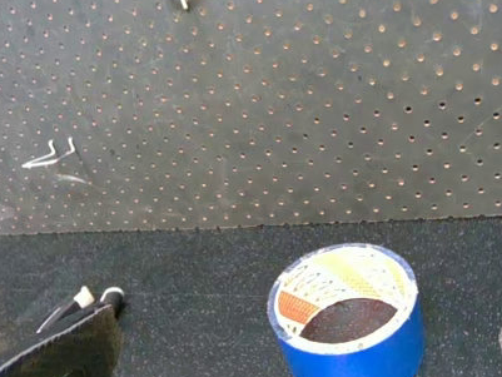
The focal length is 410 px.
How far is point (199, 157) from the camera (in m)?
0.401
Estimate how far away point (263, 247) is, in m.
0.389
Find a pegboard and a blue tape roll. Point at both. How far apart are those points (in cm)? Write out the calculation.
Pegboard: pixel (422, 85), depth ≈ 31.7 cm
Blue tape roll: pixel (353, 372), depth ≈ 21.8 cm
Gap in the image plane ≈ 18.8 cm
Depth gap = 31.7 - 21.8 = 9.9 cm
Total distance = sqrt(gap in the image plane^2 + depth gap^2) = sqrt(18.8^2 + 9.9^2) = 21.2 cm
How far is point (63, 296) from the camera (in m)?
0.394
